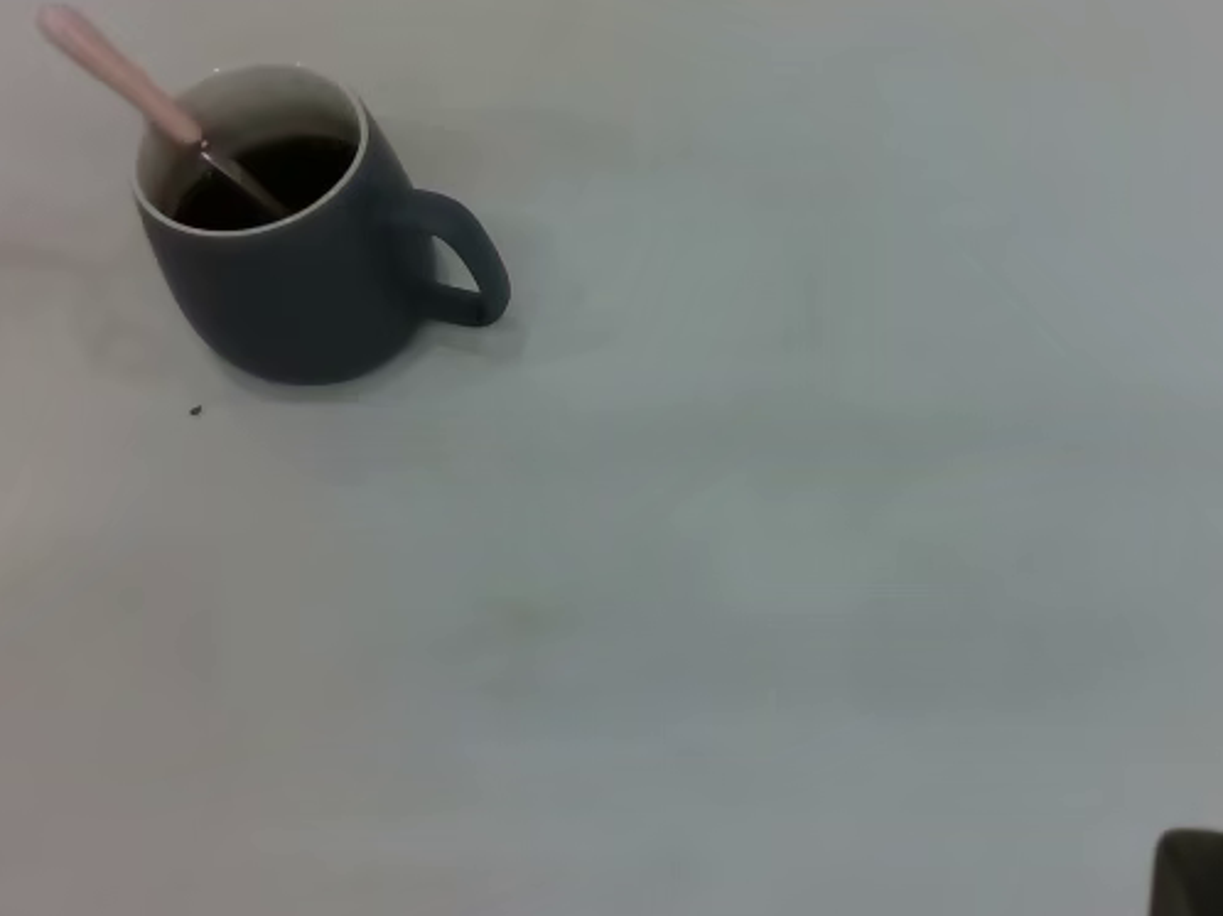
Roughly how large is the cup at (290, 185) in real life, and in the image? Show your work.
Physical size ≈ 11.3 cm
Edges: (234, 73), (380, 365)
Apparent size = √((380 - 234)² + (365 - 73)²) = 326 px
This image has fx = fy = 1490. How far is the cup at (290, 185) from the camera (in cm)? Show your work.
Depth = focal length · physical size / apparent size = 1490 · 11.3 / 326 = 51.6 cm
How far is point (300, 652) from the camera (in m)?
0.51
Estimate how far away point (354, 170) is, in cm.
50.4
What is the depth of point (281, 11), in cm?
66.2
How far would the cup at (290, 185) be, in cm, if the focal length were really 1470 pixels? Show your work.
Depth = focal length · physical size / apparent size = 1470 · 11.3 / 326 = 51.0 cm
